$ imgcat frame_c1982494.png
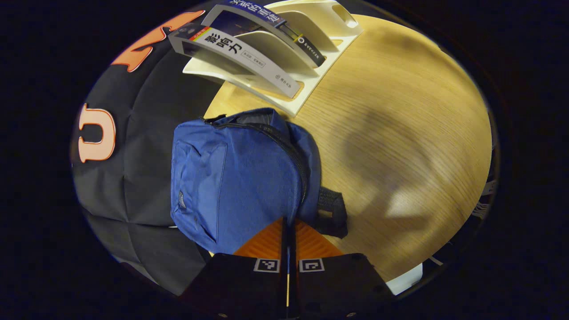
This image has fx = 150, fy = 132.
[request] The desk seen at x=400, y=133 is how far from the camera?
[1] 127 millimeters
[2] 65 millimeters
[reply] 1
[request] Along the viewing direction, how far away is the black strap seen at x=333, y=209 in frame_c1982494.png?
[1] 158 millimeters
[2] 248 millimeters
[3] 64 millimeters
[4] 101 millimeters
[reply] 1
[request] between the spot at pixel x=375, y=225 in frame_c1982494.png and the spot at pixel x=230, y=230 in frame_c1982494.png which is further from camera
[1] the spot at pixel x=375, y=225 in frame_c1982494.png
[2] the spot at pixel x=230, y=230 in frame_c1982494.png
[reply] 2
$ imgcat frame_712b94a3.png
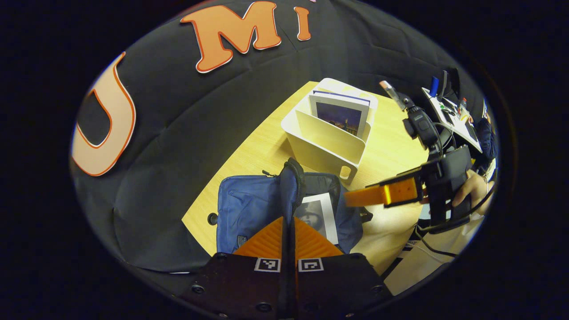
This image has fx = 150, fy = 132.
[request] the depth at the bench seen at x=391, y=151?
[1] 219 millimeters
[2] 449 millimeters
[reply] 2
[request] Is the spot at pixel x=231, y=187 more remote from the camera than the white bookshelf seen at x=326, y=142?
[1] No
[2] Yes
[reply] 1
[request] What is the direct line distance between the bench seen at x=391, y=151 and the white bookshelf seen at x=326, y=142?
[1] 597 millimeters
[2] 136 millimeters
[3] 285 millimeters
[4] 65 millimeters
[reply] 3
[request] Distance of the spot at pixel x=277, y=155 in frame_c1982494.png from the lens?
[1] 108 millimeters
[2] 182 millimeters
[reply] 2
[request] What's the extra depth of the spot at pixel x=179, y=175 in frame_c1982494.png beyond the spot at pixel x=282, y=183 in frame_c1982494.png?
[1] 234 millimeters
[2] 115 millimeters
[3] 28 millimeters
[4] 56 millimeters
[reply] 2
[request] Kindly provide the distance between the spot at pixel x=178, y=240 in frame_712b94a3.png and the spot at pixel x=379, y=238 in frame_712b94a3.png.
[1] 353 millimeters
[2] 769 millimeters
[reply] 2
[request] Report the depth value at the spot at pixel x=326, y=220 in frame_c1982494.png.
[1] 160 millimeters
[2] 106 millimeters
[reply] 1
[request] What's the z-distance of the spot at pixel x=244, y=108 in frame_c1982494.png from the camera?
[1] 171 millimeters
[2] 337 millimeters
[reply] 2
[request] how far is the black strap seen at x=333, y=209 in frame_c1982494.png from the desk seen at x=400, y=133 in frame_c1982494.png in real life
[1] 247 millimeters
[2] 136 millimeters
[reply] 2
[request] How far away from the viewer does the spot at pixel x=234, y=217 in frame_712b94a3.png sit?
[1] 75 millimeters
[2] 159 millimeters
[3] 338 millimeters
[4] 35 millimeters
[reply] 3
